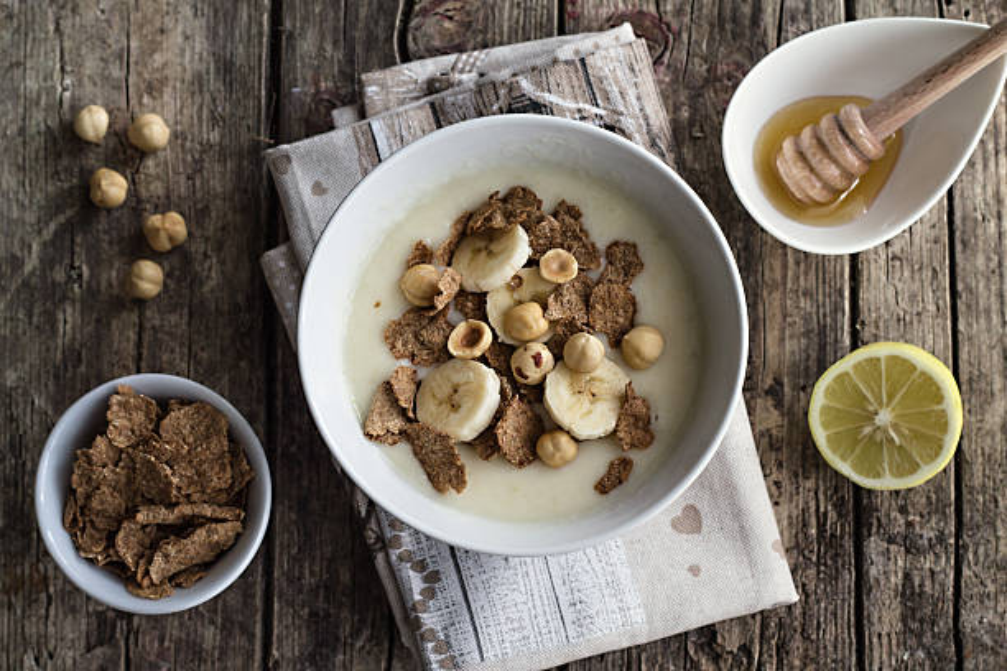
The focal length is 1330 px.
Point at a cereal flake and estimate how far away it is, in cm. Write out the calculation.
Location: (634, 421)
Edges: (631, 382), (635, 448)
Span in pixels = √((635 - 631)² + (448 - 382)²) = 66 px
Physical span ≈ 2.4 cm
Distance = focal length · physical span / span in pixels = 1330 · 2.4 / 66 = 48.4 cm
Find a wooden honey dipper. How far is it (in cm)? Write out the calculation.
Location: (872, 124)
Edges: (785, 185), (1006, 32)
Span in pixels = √((1006 - 785)² + (185 - 32)²) = 269 px
Physical span ≈ 10.6 cm
Distance = focal length · physical span / span in pixels = 1330 · 10.6 / 269 = 52.4 cm
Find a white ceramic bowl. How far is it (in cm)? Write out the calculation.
Location: (417, 185)
Edges: (298, 329), (742, 306)
Span in pixels = √((742 - 298)² + (329 - 306)²) = 445 px
Physical span ≈ 16.0 cm
Distance = focal length · physical span / span in pixels = 1330 · 16.0 / 445 = 47.8 cm
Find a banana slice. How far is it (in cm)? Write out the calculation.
Location: (459, 398)
Edges: (417, 415), (499, 382)
Span in pixels = √((499 - 417)² + (415 - 382)²) = 88 px
Physical span ≈ 3.2 cm
Distance = focal length · physical span / span in pixels = 1330 · 3.2 / 88 = 48.4 cm
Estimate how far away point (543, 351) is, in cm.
47.5
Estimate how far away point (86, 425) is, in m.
0.520
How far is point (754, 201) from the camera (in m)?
0.532
